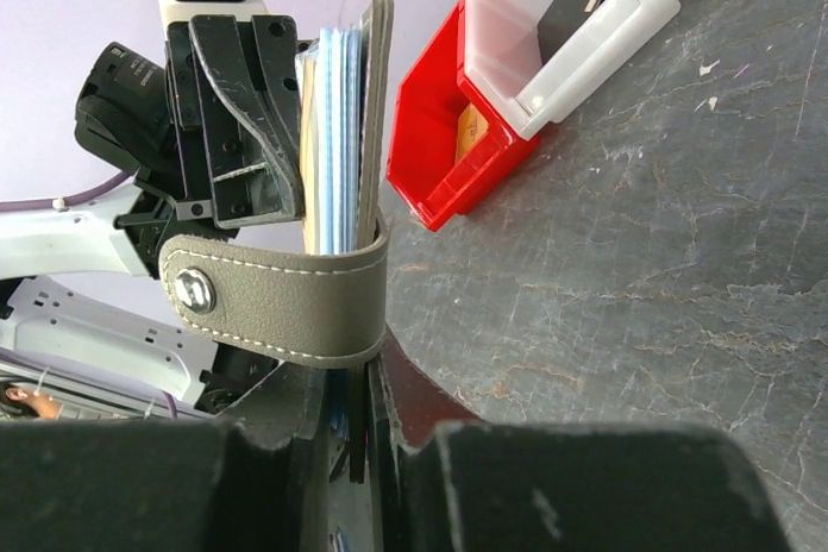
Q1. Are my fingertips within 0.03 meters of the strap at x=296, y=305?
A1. No

